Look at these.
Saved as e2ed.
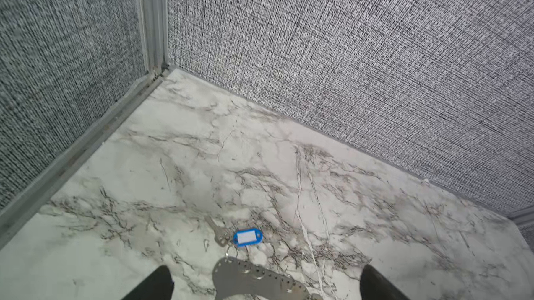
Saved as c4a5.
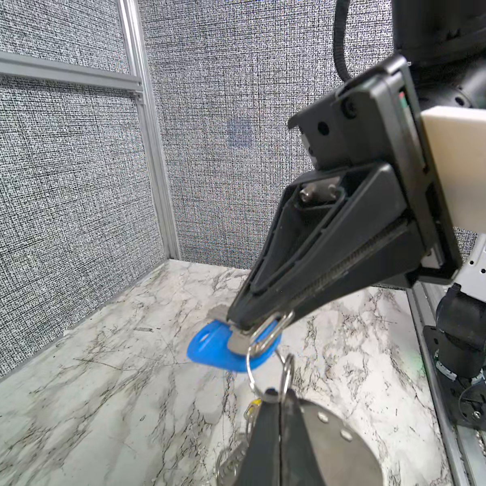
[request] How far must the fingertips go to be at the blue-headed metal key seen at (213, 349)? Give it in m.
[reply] 0.031 meters
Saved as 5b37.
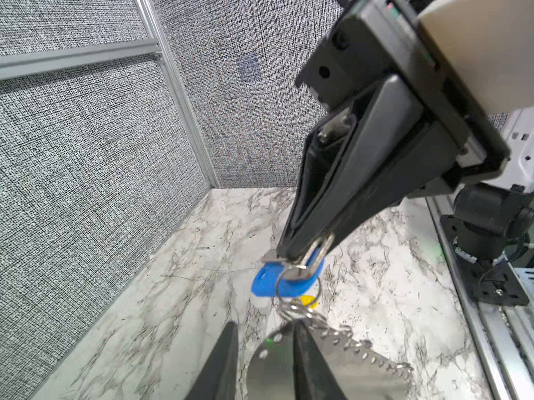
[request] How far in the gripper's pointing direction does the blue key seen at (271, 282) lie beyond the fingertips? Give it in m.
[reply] 0.018 meters
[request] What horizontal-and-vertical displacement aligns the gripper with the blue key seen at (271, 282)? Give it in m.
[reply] right: 0.005 meters / up: 0.010 meters
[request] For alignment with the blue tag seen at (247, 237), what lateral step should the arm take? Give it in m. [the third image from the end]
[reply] left: 0.024 meters
